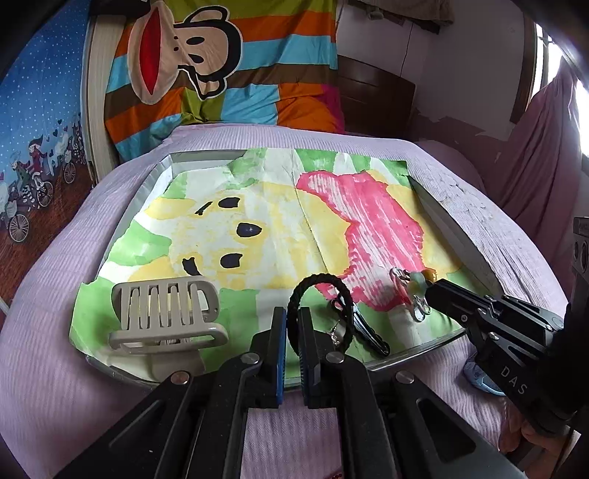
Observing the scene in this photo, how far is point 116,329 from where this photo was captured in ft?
0.32

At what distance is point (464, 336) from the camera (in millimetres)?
158

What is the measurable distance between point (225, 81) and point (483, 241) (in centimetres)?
127.8

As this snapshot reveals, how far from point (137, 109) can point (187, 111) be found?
0.27 m

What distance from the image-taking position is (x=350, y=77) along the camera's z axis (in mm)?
1105

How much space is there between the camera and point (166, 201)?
209 mm

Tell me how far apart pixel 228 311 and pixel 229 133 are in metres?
0.32

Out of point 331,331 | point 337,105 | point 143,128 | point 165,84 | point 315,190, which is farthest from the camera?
point 337,105

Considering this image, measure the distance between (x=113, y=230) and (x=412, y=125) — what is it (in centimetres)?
185.3

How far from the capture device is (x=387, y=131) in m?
1.37

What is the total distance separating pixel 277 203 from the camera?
239 millimetres

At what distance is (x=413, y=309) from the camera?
169 mm

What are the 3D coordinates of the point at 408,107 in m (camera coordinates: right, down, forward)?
(0.873, -1.105, 1.244)

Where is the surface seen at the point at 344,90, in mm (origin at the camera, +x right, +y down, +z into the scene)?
(346, -1085, 1163)

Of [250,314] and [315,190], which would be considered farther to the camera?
[315,190]

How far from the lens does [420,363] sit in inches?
5.39

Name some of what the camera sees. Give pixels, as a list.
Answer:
- black hair tie [319,295]

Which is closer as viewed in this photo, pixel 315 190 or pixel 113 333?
pixel 113 333
